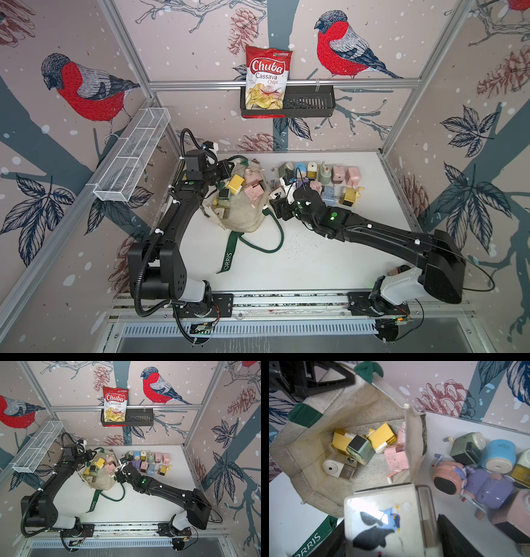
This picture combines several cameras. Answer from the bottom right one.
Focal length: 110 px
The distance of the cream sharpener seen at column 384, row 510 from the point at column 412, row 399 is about fifty-nine centimetres.
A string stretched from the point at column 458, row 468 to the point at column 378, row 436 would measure twenty-five centimetres.
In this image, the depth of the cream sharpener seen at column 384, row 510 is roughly seven centimetres.
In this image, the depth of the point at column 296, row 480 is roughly twenty-two centimetres.
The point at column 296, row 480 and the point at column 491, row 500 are forty-one centimetres apart.
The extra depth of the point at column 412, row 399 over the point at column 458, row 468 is thirty centimetres.
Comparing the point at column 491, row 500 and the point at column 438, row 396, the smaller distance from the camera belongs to the point at column 491, row 500.
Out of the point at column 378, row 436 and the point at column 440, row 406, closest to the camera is the point at column 378, row 436.
